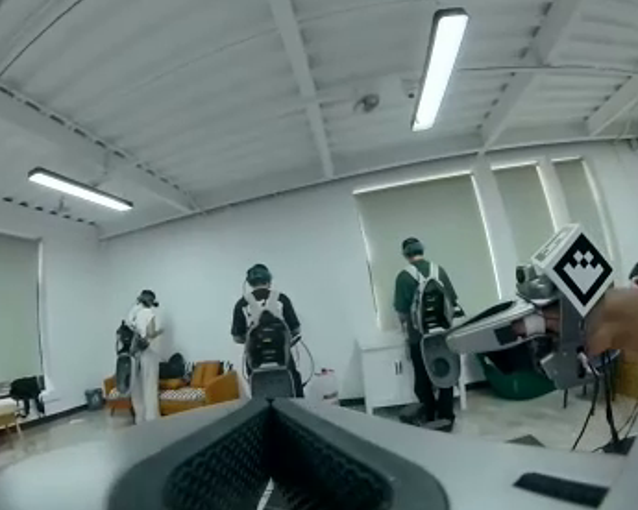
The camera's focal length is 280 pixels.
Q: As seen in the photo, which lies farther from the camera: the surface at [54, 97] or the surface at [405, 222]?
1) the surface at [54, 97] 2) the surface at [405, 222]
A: 2
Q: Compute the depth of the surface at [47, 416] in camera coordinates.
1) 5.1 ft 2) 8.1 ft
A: 2
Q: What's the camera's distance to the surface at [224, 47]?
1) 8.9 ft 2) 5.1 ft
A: 2
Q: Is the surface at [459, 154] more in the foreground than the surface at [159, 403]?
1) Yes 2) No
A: 2
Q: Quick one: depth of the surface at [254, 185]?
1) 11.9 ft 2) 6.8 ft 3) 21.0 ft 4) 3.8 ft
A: 1
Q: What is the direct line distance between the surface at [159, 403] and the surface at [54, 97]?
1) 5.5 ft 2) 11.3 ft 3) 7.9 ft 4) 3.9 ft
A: 2
